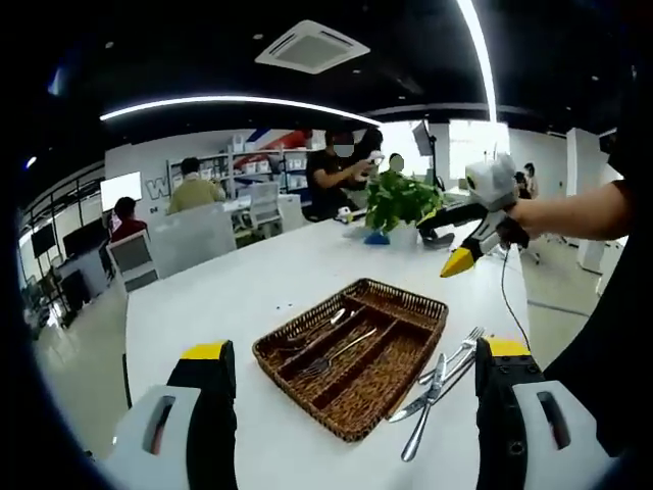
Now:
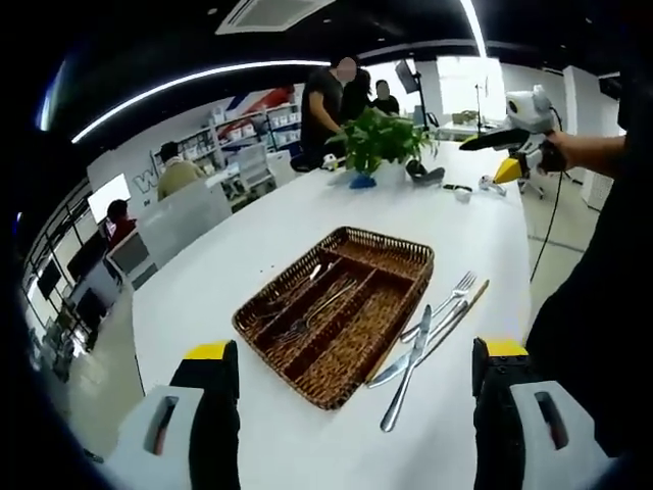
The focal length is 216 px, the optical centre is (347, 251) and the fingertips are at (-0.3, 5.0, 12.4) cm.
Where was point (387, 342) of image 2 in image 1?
[406, 384]
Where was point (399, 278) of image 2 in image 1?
[418, 328]
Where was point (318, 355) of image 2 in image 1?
[340, 392]
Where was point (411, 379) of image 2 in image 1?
[428, 415]
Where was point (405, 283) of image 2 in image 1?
[423, 333]
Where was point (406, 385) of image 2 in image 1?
[424, 420]
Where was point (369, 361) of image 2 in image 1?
[390, 400]
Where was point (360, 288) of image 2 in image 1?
[383, 336]
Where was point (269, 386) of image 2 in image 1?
[291, 415]
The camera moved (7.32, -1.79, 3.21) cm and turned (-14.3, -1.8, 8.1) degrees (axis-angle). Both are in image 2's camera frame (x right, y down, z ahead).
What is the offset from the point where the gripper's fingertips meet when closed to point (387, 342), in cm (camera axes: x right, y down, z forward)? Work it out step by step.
In image 1: (406, 384)
Lens distortion: too large to triangulate
Depth by eye ≈ 30.5 cm
Right of the camera ≈ 6.1 cm
Down from the camera ≈ 13.8 cm
Offset = (right, down, depth) - fingertips = (6.1, 13.8, 30.5) - (-0.3, 5.0, 12.4) = (6.4, 8.8, 18.1) cm
Would the fingertips close on that exact spot? no
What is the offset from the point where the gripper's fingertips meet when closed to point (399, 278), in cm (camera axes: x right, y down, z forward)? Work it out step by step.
In image 1: (418, 328)
Lens distortion: too large to triangulate
Depth by eye ≈ 37.5 cm
Right of the camera ≈ 9.3 cm
Down from the camera ≈ 4.7 cm
Offset = (right, down, depth) - fingertips = (9.3, 4.7, 37.5) - (-0.3, 5.0, 12.4) = (9.6, -0.3, 25.1) cm
Would the fingertips close on that exact spot? no
